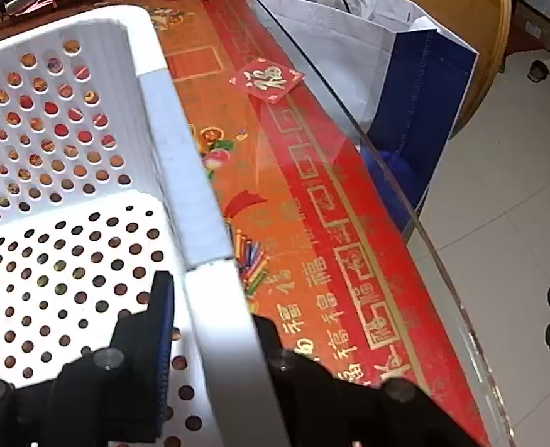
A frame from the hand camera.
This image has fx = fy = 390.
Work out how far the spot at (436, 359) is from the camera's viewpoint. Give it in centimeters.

20.4

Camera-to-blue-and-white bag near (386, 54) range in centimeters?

42.1

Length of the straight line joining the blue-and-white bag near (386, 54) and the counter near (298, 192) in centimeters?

26.6

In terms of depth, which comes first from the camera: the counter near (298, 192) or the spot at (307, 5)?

counter near (298, 192)

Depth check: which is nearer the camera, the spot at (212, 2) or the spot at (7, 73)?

spot at (7, 73)

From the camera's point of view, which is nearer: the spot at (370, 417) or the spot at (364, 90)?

spot at (370, 417)

